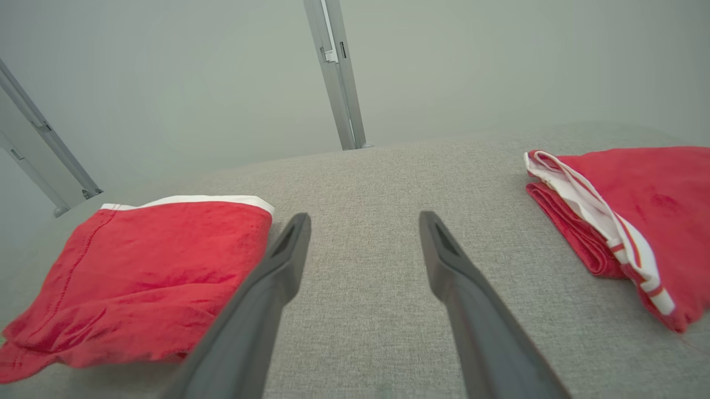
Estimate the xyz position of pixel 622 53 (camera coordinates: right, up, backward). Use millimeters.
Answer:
(540, 295, -516)

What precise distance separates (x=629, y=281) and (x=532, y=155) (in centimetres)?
13.3

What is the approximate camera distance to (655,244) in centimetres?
17.1

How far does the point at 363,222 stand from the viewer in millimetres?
275

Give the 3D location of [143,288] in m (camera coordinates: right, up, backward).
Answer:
(-0.156, -0.066, -0.200)

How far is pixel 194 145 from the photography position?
2.598 feet

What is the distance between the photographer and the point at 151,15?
59.7cm

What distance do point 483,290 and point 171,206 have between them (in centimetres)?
28.8

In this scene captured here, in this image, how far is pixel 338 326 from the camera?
197 millimetres

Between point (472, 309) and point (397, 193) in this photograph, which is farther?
point (397, 193)

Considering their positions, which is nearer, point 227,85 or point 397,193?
point 397,193

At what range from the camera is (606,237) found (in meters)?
0.179

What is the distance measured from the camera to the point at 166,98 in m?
0.716

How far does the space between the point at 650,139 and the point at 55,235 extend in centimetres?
83.8

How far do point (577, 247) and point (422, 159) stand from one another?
7.80 inches

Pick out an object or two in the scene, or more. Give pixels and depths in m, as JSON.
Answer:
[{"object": "garment", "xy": [138, 277], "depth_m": 0.205}]

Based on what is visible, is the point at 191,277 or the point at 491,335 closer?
the point at 491,335

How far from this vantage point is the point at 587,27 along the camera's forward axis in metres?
0.505
